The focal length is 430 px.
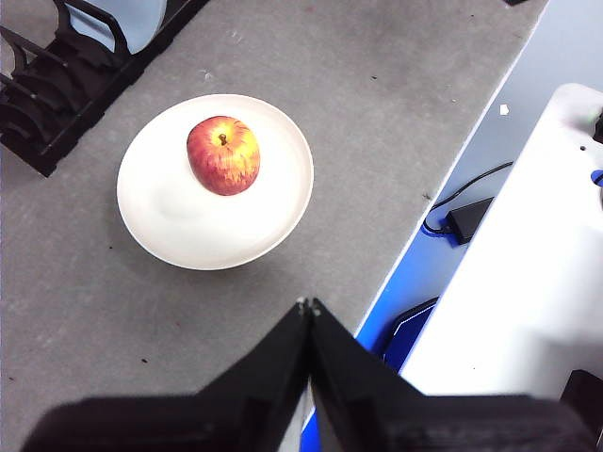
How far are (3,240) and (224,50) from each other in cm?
32.8

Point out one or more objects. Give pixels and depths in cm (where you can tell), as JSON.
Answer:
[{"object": "plate", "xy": [187, 226], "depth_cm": 43.9}, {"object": "black adapter", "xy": [467, 217]}]

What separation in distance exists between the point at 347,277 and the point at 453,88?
25.7 cm

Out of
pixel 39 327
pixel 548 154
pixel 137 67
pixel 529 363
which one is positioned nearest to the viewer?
pixel 529 363

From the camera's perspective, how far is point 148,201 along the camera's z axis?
0.449 m

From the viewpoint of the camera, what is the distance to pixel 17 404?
0.390 m

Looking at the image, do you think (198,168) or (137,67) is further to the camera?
(137,67)

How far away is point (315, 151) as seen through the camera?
1.556 feet

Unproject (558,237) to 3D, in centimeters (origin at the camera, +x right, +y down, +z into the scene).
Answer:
(24.6, 1.1, 42.5)

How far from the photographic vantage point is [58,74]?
0.484 meters

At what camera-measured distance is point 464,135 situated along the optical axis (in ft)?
1.551

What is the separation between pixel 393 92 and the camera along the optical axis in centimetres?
49.8

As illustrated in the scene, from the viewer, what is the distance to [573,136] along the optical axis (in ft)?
1.543

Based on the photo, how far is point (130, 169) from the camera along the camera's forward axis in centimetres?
44.9

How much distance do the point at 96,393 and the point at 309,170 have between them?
291mm

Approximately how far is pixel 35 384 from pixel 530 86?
149.8cm

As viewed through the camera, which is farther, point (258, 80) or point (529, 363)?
point (258, 80)

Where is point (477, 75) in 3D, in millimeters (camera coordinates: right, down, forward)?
(197, -176, 502)
